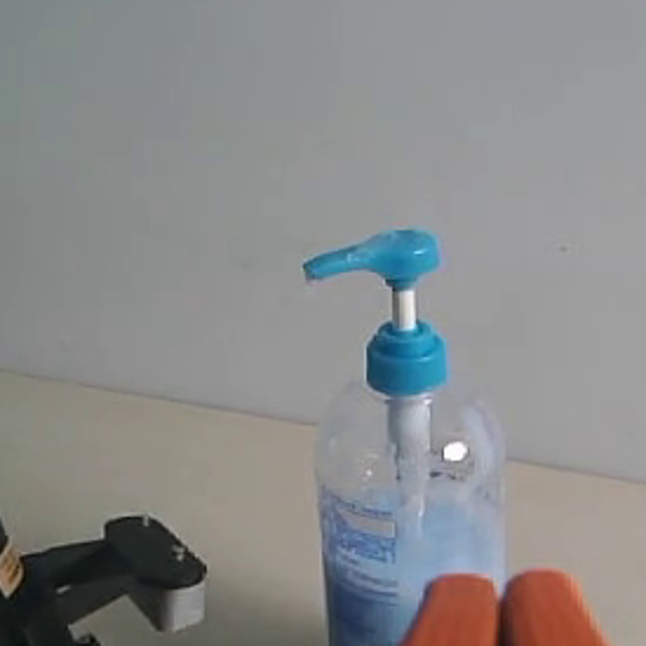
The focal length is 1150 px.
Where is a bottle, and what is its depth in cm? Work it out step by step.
Pixel: (407, 449)
Edges: (318, 482), (504, 469)
Size in the image = sqrt((504 - 318)^2 + (482 - 469)^2) = 186 px
Actual size ≈ 8.4 cm
Distance = focal length * actual size / size in the image = 1150 * 8.4 / 186 = 51.9 cm
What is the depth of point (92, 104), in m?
0.823
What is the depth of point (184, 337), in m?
0.890
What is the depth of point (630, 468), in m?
0.801
